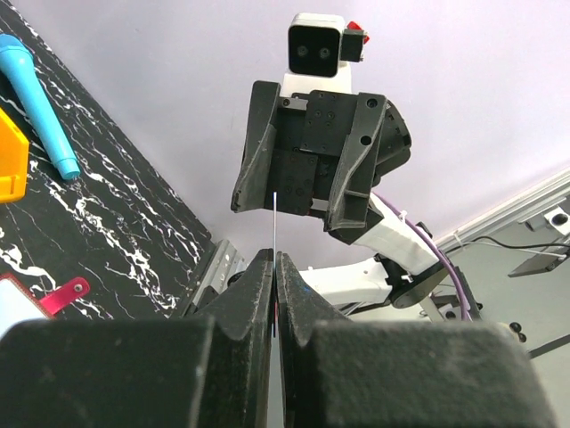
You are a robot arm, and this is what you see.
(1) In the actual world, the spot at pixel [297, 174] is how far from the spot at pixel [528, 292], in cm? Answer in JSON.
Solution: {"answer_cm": 331.2}
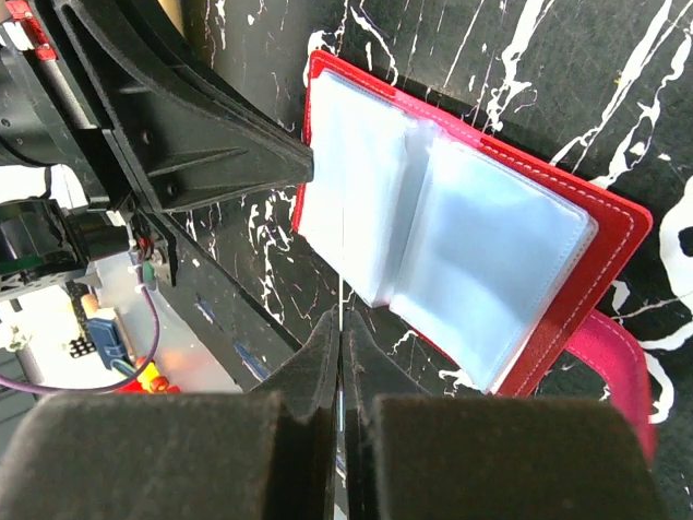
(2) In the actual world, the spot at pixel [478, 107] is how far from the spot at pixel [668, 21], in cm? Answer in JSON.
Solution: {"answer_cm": 5.8}
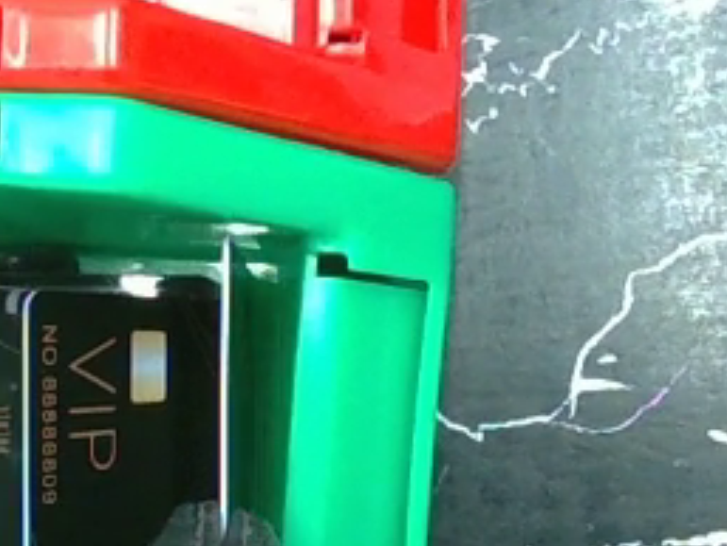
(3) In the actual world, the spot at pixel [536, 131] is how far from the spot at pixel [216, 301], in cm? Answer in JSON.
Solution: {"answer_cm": 6.3}
